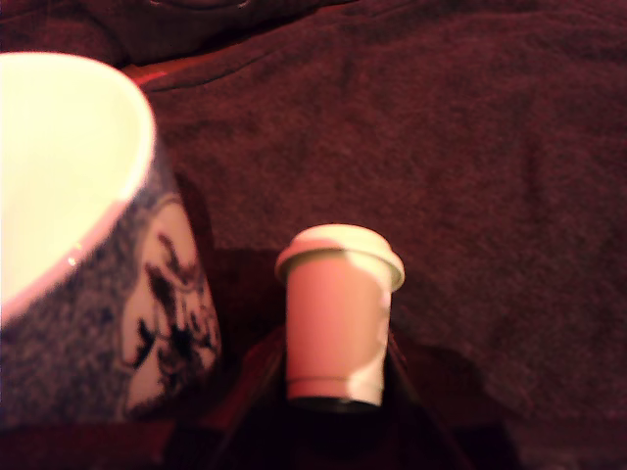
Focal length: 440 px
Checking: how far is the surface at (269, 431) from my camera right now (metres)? about 0.101m
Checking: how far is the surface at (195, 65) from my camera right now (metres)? about 0.233m
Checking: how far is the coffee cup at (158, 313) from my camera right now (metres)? about 0.080m
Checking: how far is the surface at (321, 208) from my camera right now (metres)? about 0.163m
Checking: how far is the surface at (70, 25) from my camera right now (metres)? about 0.236m
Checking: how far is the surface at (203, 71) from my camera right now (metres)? about 0.229m
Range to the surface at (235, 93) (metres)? about 0.215m
